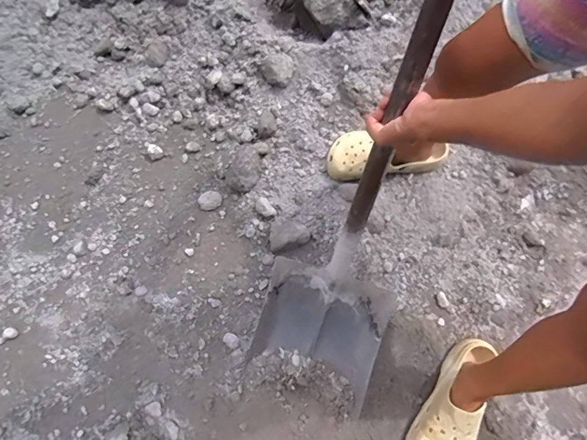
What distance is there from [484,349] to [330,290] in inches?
12.83

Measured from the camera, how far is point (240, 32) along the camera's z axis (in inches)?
36.97

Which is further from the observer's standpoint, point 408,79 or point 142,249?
point 142,249

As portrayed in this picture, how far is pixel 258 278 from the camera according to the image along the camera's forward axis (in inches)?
33.49

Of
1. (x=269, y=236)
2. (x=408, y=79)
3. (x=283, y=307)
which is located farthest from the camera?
(x=269, y=236)

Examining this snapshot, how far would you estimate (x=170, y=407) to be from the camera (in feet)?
2.462

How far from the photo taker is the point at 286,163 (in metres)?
0.940

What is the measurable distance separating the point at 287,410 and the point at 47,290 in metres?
0.571

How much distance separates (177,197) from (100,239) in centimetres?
19.6

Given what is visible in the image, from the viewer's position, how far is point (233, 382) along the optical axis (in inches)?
30.37

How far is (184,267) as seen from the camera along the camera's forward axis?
845 mm

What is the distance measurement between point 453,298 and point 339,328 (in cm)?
28.2

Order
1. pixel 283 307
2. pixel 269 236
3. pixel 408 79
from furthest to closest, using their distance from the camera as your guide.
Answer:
pixel 269 236
pixel 283 307
pixel 408 79

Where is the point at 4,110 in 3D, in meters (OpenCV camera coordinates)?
(-0.743, -0.281, 0.945)

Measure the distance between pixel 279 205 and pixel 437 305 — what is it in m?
0.409

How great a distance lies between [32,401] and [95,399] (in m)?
0.130

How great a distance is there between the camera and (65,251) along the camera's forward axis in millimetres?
843

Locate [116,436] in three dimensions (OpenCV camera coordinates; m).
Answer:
(-0.340, 0.416, 0.726)

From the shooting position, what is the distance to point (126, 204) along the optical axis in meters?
0.876

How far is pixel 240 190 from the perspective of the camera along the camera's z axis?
902 millimetres

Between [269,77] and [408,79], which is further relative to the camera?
[269,77]

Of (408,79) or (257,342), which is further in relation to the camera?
(257,342)

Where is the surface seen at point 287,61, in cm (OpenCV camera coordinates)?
(-1.7, -36.8, 91.4)
